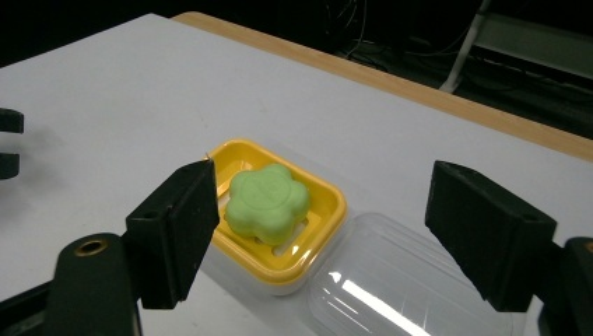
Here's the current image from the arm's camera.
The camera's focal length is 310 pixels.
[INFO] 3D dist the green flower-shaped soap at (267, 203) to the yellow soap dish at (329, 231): 4.9 cm.
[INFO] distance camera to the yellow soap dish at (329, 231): 21.9 cm.
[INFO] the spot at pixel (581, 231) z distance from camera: 26.1 cm.
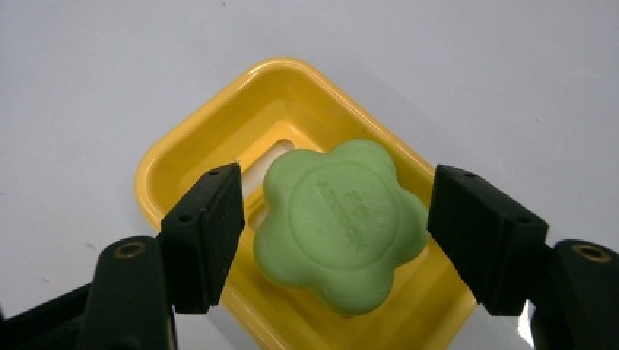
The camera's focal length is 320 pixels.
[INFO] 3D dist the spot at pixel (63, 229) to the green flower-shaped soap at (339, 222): 13.2 cm.
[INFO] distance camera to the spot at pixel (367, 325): 13.2 cm.
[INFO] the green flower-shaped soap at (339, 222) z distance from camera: 10.8 cm.
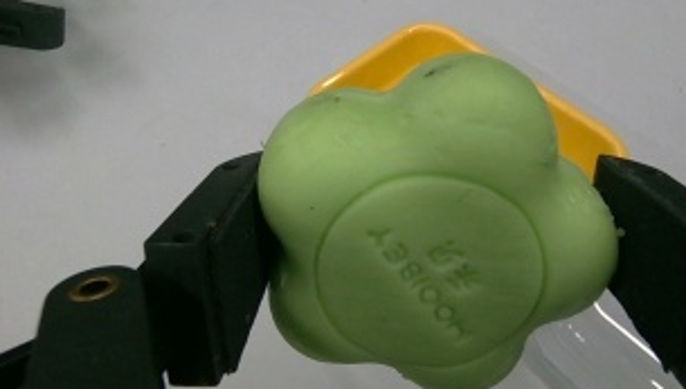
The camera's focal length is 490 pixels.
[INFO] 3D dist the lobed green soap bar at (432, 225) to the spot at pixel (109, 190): 22.1 cm.
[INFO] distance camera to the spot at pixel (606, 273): 7.6 cm.
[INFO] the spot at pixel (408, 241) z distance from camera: 7.2 cm.
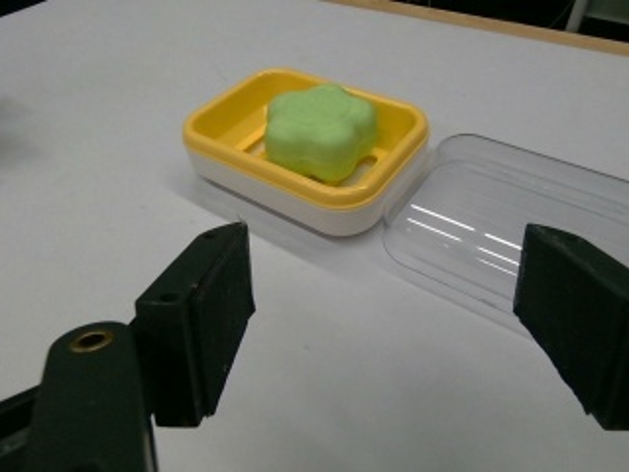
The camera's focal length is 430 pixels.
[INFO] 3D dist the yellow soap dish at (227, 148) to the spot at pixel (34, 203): 13.4 cm.
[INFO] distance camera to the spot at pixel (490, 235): 22.1 cm.
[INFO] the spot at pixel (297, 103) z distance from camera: 24.1 cm.
